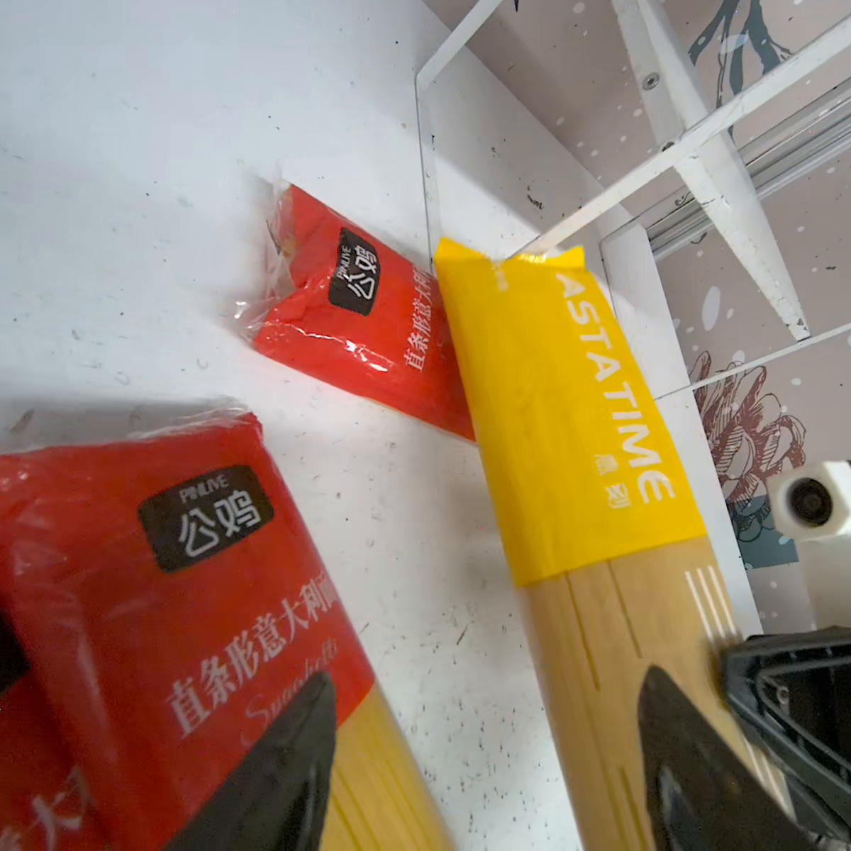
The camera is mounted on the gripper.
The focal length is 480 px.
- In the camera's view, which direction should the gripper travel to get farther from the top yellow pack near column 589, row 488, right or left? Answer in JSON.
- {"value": "left"}
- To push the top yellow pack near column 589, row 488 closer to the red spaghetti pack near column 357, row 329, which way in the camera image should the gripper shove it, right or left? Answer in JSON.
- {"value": "left"}
